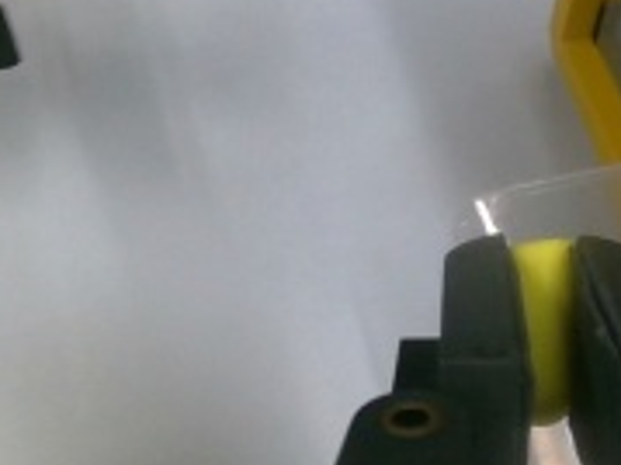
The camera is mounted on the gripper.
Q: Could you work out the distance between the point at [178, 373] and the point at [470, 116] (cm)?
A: 16.8 cm
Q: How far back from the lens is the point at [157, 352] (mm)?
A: 300 mm
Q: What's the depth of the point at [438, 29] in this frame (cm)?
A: 37.3 cm
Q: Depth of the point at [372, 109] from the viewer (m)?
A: 0.350 m
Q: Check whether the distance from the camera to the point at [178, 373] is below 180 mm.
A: No
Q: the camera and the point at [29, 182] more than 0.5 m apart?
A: No
